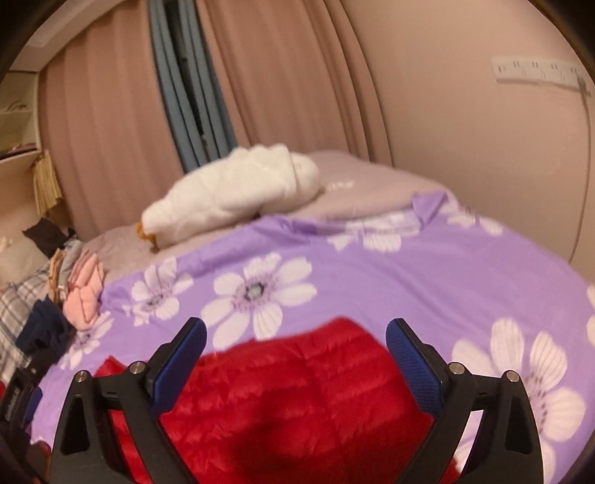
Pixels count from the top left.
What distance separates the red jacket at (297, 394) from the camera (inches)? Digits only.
8
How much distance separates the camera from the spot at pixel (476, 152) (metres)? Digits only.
0.62
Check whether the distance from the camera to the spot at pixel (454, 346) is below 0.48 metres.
Yes
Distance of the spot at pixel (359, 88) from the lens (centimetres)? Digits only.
104
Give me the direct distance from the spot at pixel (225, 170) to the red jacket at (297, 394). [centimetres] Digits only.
56
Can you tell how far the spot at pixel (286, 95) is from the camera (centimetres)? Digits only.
102
